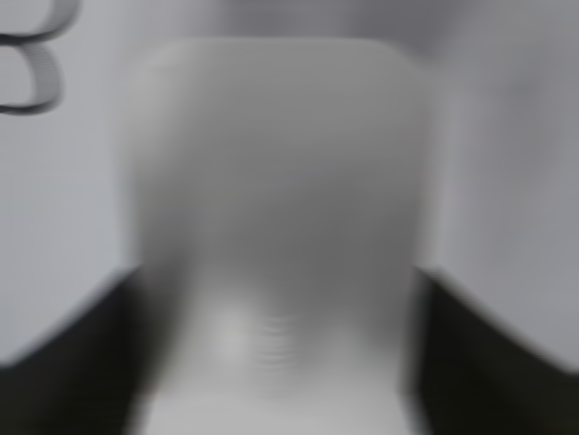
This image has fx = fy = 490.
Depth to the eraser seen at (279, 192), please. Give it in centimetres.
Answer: around 9.4 cm
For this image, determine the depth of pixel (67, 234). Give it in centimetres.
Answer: around 20.8 cm
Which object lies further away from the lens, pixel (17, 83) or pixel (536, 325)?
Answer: pixel (536, 325)
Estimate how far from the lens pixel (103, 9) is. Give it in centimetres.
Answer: around 17.7 cm
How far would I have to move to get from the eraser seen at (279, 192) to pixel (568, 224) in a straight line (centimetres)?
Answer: around 16.2 cm
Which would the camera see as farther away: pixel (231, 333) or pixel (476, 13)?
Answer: pixel (476, 13)
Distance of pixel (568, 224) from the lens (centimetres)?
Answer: around 20.5 cm
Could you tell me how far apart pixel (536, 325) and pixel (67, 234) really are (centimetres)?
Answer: around 20.8 cm
